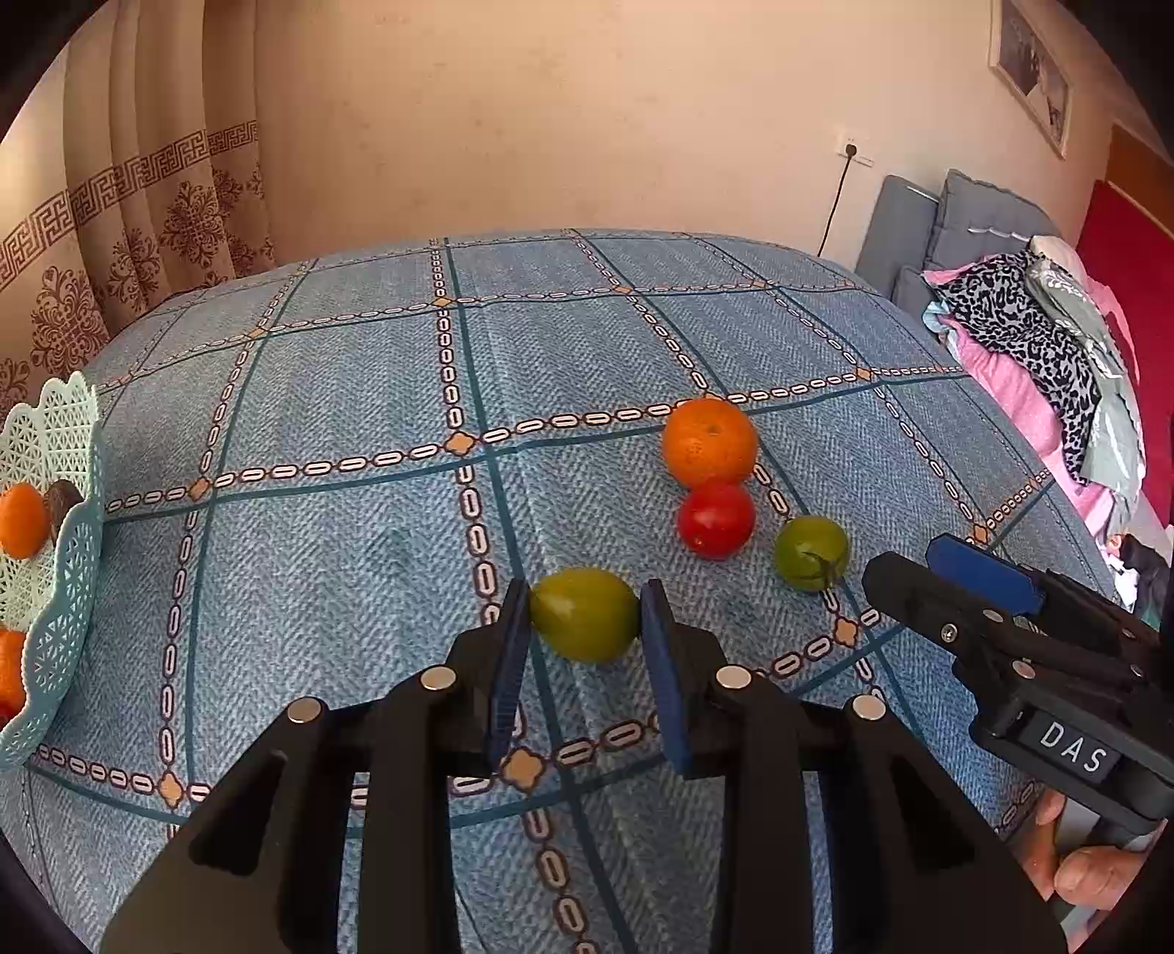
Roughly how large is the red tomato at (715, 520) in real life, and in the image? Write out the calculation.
True size ~ 2.7 cm
Endpoints: (711, 558), (720, 482)
Size in pixels = sqrt((720 - 711)**2 + (558 - 482)**2) = 77 px
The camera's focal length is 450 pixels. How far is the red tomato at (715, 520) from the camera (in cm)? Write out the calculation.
Distance = focal length * true size / size in pixels = 450 * 2.7 / 77 = 15.8 cm
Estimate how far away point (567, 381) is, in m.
0.217
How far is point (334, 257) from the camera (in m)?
0.333
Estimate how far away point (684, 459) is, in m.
0.169
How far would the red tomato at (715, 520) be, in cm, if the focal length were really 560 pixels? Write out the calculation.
Distance = focal length * true size / size in pixels = 560 * 2.7 / 77 = 19.6 cm
